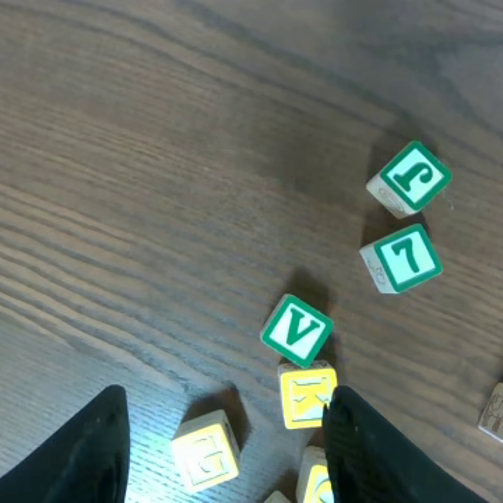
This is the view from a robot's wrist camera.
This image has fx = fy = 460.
Along the approach direction, how far is the yellow-edged block at <308, 383> past the fingertips, in cm? Reply in plain English. Measured along the approach axis, the fingertips are short of the yellow-edged block at <308, 383> by 11.8 cm.
From the jaws, how far left or right is the yellow-edged block at <308, 383>, in cm? Reply in plain English. To be in line with the yellow-edged block at <308, 383>, the fingertips should slide 4.7 cm to the right.
